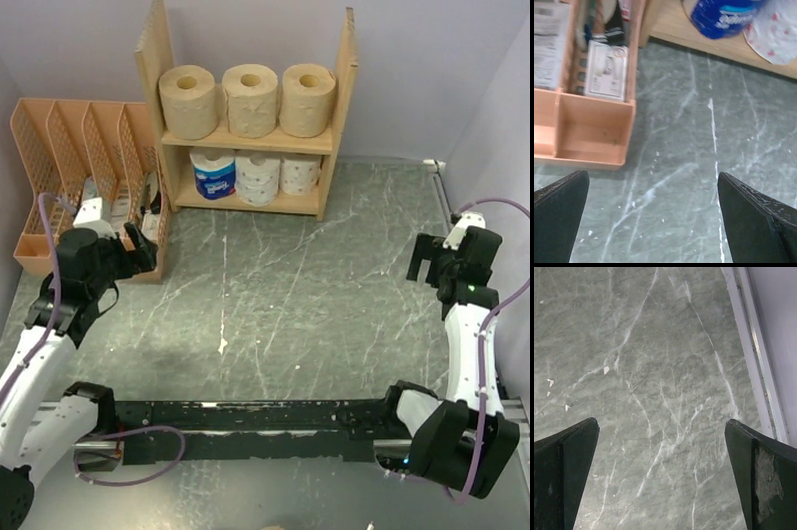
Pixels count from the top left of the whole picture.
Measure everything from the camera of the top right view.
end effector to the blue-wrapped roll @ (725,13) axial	26.4 cm.
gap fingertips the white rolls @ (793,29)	31.7 cm.
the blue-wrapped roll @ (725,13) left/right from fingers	Right: 8.0 cm.
